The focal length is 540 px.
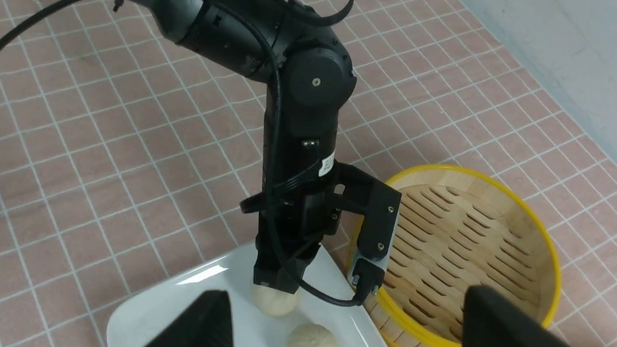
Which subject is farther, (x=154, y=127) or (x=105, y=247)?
(x=154, y=127)

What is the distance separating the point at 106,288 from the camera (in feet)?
1.865

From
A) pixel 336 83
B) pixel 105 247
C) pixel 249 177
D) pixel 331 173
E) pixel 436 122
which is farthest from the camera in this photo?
pixel 436 122

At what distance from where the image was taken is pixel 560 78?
2.710 feet

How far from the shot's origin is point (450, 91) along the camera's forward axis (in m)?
0.822

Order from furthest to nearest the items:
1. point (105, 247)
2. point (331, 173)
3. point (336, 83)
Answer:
point (105, 247) → point (331, 173) → point (336, 83)

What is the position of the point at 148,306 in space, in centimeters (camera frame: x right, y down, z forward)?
(-16.2, 13.5, 55.2)

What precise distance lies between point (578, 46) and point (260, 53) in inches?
24.26

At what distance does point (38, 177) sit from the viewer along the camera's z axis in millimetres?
640

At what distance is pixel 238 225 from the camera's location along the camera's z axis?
636mm

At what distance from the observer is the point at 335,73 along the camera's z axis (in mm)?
354

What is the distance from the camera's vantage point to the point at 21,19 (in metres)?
0.780

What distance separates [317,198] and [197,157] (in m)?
0.300

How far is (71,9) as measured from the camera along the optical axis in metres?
0.827

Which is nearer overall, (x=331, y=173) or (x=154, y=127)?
(x=331, y=173)

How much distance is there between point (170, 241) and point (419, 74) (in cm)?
45.8

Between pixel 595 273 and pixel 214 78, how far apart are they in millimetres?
563

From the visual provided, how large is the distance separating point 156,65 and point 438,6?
19.45 inches

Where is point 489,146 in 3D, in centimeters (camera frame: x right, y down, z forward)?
(25.5, -3.8, 76.1)

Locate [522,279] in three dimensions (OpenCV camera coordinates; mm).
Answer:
(242, 120, 603)

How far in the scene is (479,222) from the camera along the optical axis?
25.33 inches

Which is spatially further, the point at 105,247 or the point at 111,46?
the point at 111,46

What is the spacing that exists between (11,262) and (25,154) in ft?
0.473
